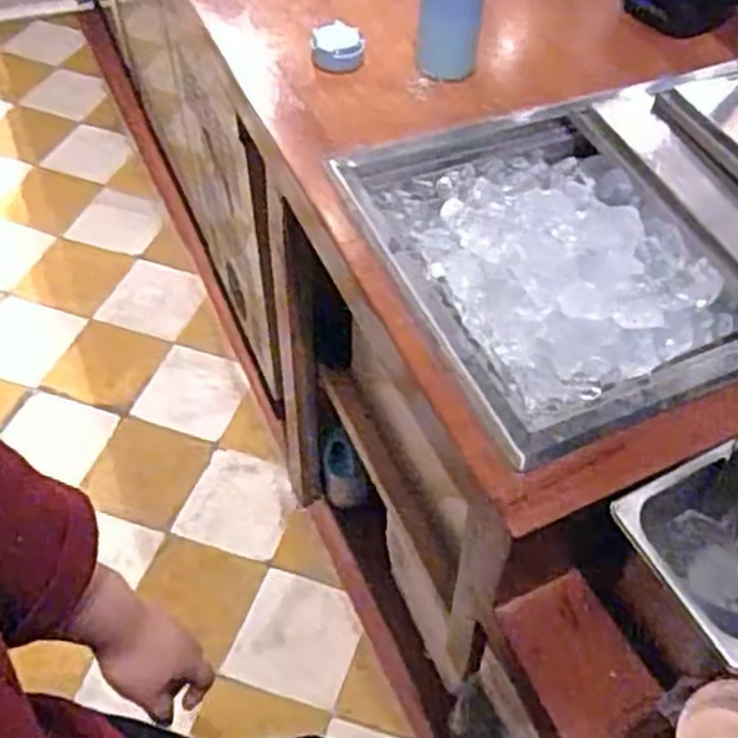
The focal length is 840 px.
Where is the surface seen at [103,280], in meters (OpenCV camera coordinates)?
(-0.615, -0.210, 2.015)

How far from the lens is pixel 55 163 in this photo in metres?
2.282

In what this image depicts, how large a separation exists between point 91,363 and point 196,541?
0.513m

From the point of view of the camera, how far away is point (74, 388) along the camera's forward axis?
1.831m

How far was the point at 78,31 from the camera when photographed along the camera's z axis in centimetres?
247.2

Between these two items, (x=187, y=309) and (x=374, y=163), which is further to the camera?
(x=187, y=309)

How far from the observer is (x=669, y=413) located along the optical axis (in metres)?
0.748

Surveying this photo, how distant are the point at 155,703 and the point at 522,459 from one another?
0.342m

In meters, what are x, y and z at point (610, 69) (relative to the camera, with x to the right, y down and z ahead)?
(0.381, -0.472, 1.264)

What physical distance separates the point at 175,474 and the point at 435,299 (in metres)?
0.993

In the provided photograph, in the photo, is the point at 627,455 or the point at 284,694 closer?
the point at 627,455

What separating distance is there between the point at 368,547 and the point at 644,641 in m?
0.822

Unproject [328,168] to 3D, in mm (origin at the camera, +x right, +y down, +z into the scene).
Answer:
(-45, -228, 946)

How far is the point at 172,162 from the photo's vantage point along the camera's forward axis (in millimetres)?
2314

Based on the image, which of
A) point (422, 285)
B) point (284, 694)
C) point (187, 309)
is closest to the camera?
point (422, 285)

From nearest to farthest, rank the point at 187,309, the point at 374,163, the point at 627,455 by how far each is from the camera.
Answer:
the point at 627,455 < the point at 374,163 < the point at 187,309

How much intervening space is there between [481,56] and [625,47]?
0.745 feet

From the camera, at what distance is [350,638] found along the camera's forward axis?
1482 mm

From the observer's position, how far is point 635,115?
106.6cm

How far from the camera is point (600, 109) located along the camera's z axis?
3.542 ft

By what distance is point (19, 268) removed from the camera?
6.647 ft

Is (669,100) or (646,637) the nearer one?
(646,637)

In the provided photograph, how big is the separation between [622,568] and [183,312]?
4.479ft
